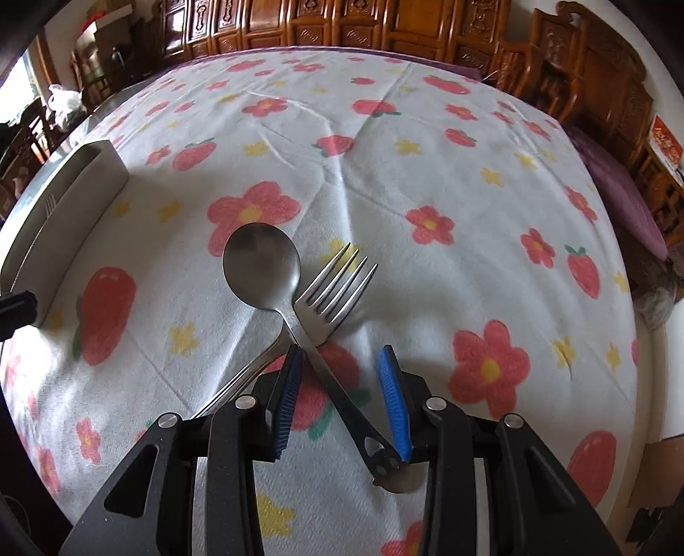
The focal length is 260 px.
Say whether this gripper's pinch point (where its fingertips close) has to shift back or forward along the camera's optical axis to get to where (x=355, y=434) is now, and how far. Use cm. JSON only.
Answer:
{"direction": "back", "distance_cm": 2.0}

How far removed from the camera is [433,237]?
0.162 meters

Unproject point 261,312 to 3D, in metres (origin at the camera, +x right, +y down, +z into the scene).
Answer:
(-0.043, 0.013, 0.139)

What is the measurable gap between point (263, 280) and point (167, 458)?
10.1cm

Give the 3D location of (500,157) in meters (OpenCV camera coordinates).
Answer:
(0.167, -0.137, 0.213)

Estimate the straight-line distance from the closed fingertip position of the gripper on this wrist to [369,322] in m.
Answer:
0.025

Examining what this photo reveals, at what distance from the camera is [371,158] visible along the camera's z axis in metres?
0.198

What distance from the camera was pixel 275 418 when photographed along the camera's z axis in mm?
74

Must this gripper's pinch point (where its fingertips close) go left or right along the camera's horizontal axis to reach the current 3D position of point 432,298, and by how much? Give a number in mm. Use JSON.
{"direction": "right", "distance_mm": 51}

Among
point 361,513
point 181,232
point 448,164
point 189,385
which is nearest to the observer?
point 361,513

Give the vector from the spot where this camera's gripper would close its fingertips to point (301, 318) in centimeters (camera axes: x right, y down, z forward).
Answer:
(-2.1, -2.1, 0.7)

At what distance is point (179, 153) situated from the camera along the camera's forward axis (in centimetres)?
21.3

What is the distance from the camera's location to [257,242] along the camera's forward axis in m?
0.137

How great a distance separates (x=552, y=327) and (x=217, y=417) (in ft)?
0.635

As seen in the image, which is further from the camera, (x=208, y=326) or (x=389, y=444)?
(x=208, y=326)

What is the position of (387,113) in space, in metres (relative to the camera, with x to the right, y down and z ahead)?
(0.050, -0.190, 0.237)

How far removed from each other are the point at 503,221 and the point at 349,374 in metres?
0.160

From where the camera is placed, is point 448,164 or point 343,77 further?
point 343,77

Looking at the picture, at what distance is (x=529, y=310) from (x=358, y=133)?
20.7 centimetres

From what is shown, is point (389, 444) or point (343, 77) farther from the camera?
point (343, 77)

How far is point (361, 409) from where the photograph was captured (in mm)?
118

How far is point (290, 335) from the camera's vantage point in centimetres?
13.4

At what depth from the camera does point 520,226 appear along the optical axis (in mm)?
171

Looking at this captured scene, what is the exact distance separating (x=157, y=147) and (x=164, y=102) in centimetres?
21.4

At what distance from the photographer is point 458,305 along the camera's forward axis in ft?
0.465

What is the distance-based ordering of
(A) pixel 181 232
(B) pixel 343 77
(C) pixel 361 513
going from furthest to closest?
(B) pixel 343 77
(A) pixel 181 232
(C) pixel 361 513

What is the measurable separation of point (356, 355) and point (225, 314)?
0.249ft
